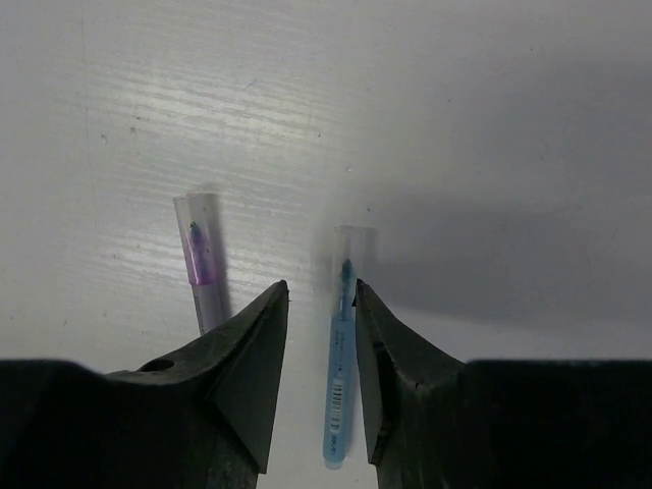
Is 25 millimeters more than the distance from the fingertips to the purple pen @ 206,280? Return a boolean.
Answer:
false
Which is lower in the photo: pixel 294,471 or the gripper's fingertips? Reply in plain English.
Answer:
In the photo, pixel 294,471 appears lower than the gripper's fingertips.
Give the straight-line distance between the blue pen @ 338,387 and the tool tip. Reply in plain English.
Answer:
I'd put it at 54 millimeters.
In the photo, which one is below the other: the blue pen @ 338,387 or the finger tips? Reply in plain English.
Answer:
In the photo, the blue pen @ 338,387 is below the finger tips.
